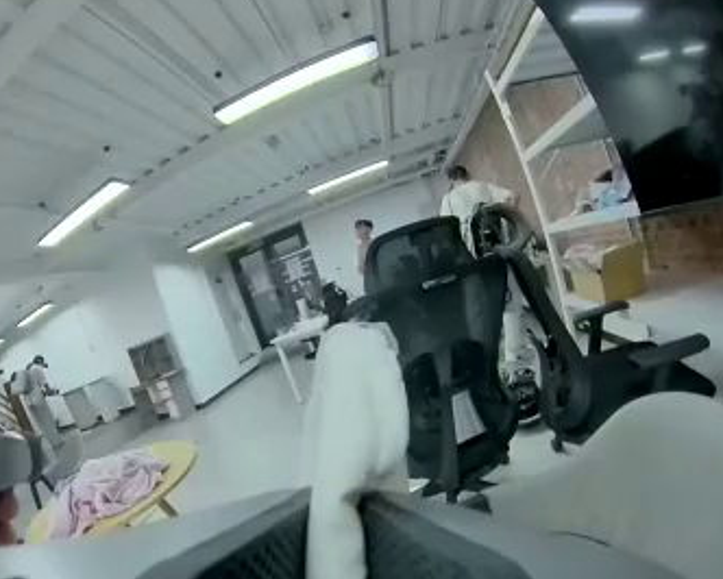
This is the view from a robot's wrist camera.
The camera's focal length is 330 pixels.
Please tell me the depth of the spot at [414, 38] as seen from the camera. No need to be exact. 2.5 metres
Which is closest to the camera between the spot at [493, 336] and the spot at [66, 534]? The spot at [66, 534]
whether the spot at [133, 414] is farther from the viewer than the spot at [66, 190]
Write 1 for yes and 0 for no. 1
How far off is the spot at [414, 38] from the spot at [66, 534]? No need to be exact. 3.6 metres
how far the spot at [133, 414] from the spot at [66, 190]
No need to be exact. 3.4 metres
